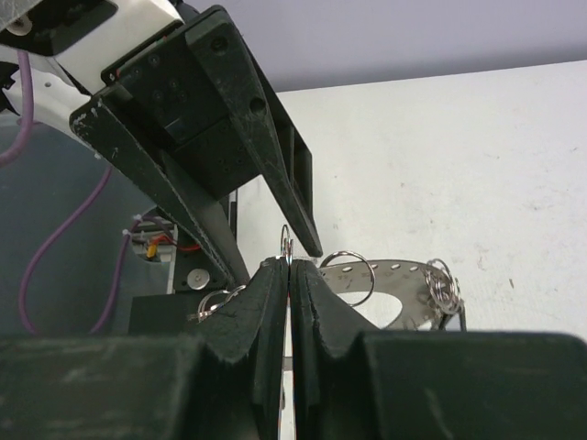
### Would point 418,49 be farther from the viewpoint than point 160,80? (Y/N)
Y

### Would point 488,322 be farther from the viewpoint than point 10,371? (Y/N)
Y

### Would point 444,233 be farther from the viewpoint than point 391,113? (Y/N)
N

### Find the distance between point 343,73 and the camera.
704 millimetres

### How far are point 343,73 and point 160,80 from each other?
570 millimetres

